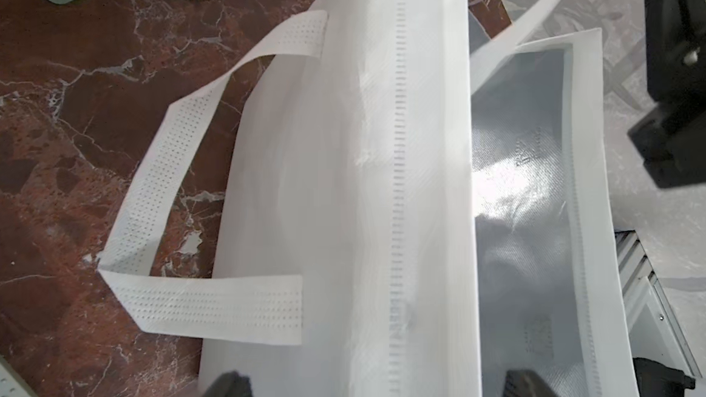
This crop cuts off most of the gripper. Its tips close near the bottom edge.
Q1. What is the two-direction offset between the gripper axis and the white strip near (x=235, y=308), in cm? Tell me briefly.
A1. Move 6.2 cm left and 4.6 cm down.

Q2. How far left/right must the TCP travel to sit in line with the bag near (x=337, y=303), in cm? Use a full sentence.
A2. With respect to the gripper tips, the lateral displacement of the bag near (x=337, y=303) is 1.4 cm left.

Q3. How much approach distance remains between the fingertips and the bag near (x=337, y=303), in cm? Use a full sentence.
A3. In the pointing direction, the distance still to close between the jaws and the bag near (x=337, y=303) is 4.4 cm.

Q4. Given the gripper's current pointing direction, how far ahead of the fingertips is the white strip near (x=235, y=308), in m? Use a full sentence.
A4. The approach-axis offset between the TCP and the white strip near (x=235, y=308) is 0.070 m.

